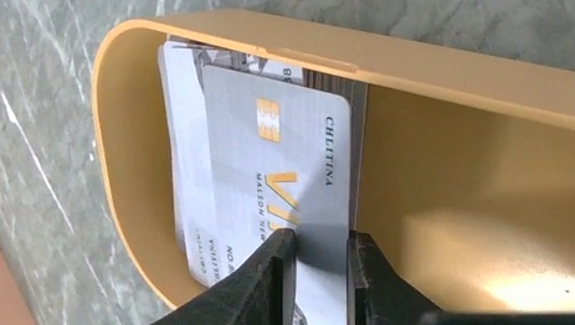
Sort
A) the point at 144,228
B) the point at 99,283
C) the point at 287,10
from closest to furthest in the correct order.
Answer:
1. the point at 287,10
2. the point at 144,228
3. the point at 99,283

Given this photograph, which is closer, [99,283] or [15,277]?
[99,283]

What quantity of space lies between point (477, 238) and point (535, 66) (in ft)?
0.172

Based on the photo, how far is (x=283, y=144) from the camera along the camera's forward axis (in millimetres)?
143

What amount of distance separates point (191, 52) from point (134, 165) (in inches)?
2.32

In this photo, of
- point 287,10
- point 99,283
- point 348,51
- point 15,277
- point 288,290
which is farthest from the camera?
point 15,277

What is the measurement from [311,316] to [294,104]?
6.2 centimetres

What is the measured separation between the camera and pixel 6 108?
1.166ft

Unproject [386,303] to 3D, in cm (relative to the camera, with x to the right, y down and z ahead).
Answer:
(1.7, 2.4, 9.0)

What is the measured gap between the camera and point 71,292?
1.262 ft

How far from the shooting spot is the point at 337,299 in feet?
0.482

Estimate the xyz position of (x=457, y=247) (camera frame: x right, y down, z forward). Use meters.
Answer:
(0.049, 0.025, 0.151)

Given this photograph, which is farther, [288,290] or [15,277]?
[15,277]

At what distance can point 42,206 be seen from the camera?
1.210 feet

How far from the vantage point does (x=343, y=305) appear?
0.146 metres

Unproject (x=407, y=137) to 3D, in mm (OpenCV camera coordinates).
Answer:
(35, -7, 151)

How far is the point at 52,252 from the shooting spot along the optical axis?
38.5cm

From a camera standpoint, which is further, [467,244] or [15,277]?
[15,277]

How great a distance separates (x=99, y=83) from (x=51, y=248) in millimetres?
243

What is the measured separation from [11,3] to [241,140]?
8.45 inches

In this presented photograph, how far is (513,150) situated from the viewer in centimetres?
13.1

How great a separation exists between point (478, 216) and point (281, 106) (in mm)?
62

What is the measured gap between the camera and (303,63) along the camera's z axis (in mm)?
114
